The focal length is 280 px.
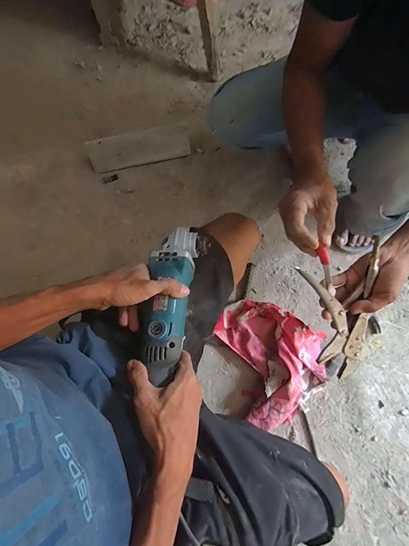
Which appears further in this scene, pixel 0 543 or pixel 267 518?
pixel 267 518

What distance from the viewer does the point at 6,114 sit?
1101 mm

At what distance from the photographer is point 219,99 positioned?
659 millimetres

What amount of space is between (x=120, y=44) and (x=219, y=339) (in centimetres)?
124.4

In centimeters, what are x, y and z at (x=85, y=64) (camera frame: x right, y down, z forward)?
(-48.3, -84.5, 112.2)

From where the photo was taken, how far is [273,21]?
3.855ft

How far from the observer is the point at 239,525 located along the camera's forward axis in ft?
1.23

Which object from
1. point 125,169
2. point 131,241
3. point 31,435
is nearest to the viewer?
point 31,435

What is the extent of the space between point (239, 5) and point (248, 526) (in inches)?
68.84

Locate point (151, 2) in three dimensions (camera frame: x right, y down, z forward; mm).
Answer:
(-236, -1208, 1235)

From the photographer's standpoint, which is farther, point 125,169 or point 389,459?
point 125,169

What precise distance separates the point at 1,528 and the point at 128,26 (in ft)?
4.82

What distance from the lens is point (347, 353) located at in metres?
0.46

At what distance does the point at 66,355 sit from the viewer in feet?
1.24

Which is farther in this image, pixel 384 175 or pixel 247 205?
pixel 247 205

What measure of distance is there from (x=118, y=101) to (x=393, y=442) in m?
1.29

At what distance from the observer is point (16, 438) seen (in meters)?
0.21

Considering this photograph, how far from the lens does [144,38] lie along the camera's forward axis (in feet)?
3.77

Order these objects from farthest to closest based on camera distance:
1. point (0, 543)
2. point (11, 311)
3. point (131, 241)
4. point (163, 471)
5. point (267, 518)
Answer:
point (131, 241), point (267, 518), point (11, 311), point (163, 471), point (0, 543)

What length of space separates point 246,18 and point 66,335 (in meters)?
1.46

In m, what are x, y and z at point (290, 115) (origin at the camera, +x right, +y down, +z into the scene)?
(0.151, -0.274, 0.482)

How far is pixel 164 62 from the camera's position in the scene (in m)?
1.10

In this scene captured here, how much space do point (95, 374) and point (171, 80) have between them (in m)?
1.12
